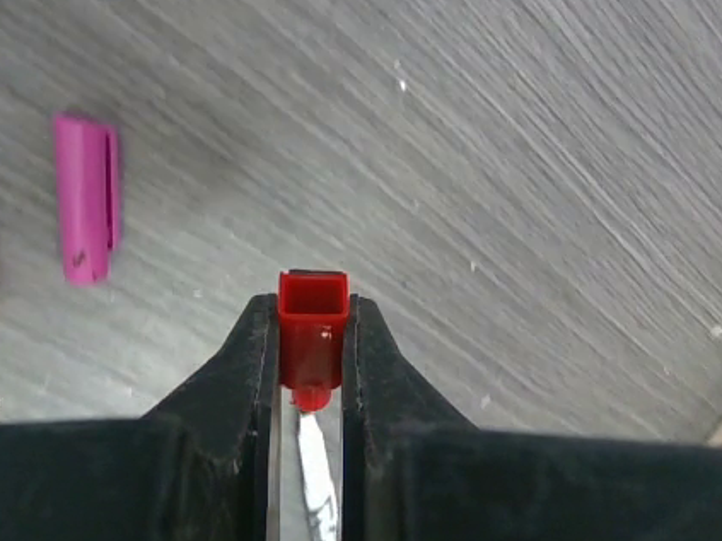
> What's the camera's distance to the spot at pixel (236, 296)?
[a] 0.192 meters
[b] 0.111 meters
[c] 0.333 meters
[a] 0.192 meters
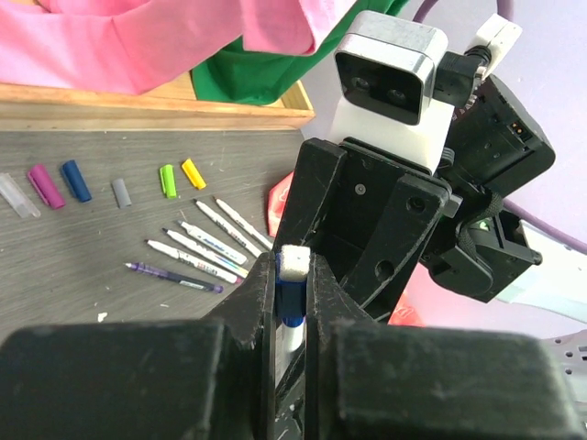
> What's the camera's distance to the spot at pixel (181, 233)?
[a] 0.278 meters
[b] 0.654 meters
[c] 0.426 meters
[c] 0.426 meters
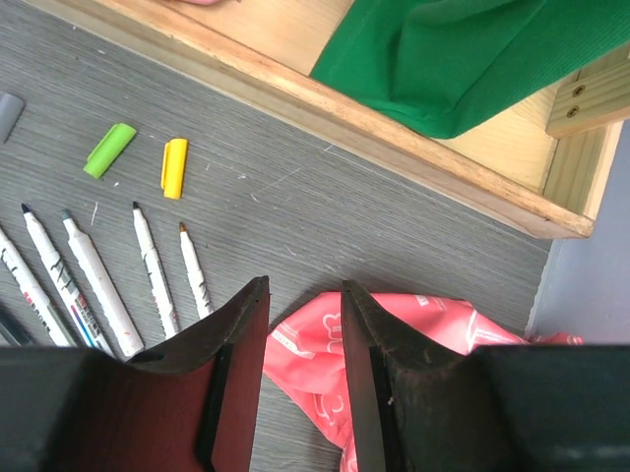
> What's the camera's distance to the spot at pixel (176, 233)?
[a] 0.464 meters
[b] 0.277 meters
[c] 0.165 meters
[b] 0.277 meters
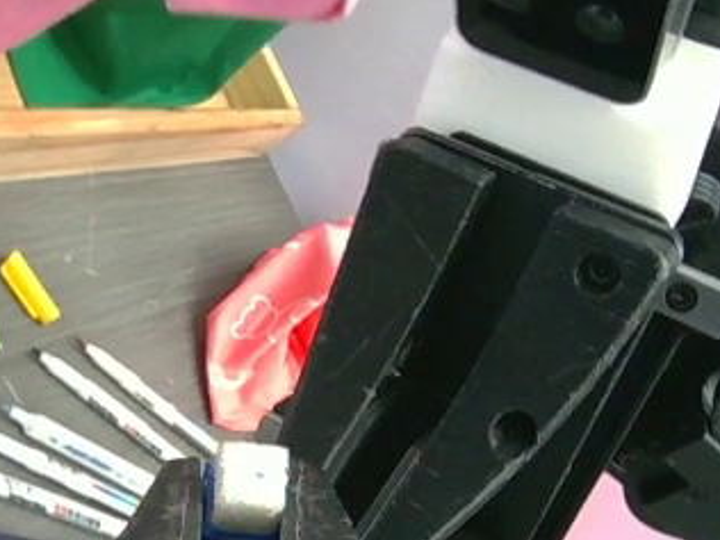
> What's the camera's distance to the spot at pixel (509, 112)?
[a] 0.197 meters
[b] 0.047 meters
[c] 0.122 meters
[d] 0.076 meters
[a] 0.197 meters
